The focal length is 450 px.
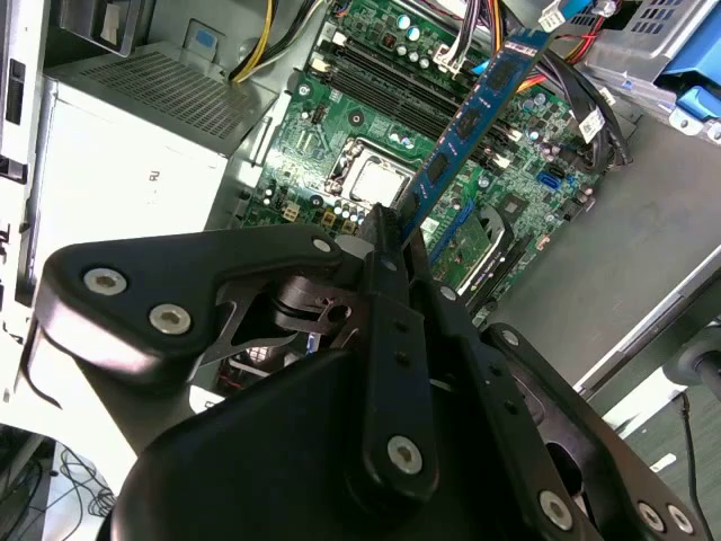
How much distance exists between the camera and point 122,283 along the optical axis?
7.5cm

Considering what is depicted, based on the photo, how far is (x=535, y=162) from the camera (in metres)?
0.348

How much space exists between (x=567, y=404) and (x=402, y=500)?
6.1cm

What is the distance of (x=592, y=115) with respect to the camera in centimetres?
26.2

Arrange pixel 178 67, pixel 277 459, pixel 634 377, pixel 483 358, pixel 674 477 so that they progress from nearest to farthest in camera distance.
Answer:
pixel 277 459
pixel 483 358
pixel 634 377
pixel 178 67
pixel 674 477

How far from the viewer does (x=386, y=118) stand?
1.091ft

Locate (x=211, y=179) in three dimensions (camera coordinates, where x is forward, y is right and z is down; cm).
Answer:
(21.1, -7.0, -4.1)

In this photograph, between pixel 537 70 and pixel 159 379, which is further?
pixel 537 70

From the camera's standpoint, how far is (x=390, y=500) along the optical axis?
0.198 ft

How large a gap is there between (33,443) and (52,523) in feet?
2.499

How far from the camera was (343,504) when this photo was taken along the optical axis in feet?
0.203

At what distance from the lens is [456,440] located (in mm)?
83

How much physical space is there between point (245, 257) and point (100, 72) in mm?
183

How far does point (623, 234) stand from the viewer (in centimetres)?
31.2

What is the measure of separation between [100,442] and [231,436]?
0.025 metres

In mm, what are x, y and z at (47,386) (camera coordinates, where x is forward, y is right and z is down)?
(78, -55, 21)

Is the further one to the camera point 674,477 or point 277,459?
point 674,477

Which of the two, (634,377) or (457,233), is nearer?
(634,377)

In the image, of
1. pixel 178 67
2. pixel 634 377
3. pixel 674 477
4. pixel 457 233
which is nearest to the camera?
pixel 634 377

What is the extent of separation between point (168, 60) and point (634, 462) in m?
0.311

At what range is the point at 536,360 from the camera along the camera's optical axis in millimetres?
118

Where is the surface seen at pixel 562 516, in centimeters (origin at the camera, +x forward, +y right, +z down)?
(6.6, 3.1, 3.8)

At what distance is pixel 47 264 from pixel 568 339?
0.326 m
